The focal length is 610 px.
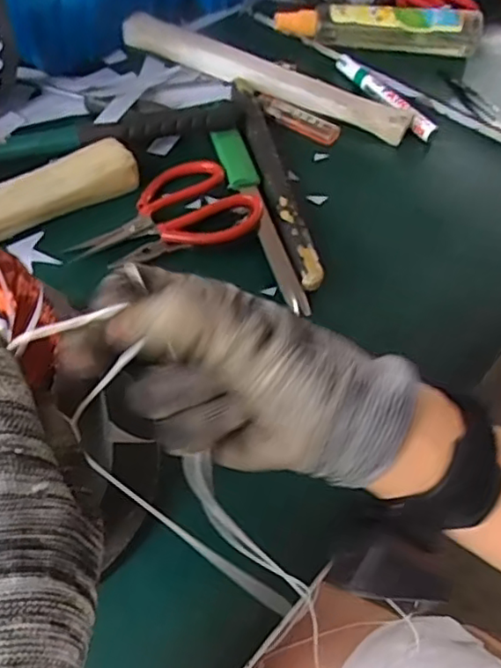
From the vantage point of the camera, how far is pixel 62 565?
181 mm

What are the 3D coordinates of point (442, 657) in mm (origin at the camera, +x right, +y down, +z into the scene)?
(157, 267, 461)

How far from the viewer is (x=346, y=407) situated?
24.7 centimetres

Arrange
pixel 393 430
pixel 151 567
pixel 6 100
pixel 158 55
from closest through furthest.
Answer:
pixel 393 430 → pixel 151 567 → pixel 6 100 → pixel 158 55

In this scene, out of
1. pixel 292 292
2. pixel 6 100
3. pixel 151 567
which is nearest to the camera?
pixel 151 567

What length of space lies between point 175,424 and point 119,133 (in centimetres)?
36.5

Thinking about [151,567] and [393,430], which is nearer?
[393,430]

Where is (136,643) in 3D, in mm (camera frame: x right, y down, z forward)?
(-61, 166, 296)

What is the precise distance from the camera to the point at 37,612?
0.17m

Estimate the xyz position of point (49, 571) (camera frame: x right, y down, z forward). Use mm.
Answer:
(-63, 75, 177)

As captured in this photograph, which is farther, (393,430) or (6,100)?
(6,100)

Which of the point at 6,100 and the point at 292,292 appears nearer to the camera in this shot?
the point at 292,292

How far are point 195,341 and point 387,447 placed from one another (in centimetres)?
9.4

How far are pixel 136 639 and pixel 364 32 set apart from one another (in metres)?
0.64

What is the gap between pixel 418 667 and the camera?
45.2 cm

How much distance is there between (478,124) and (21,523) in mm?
612

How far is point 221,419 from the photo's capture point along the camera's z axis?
0.25 metres

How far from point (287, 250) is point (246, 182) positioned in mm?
91

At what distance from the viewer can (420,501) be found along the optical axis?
0.892 feet

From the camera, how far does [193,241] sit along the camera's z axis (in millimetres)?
489

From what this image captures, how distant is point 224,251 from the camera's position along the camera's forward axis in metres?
0.49

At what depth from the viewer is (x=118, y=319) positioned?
0.768 feet

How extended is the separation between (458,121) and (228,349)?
20.28 inches
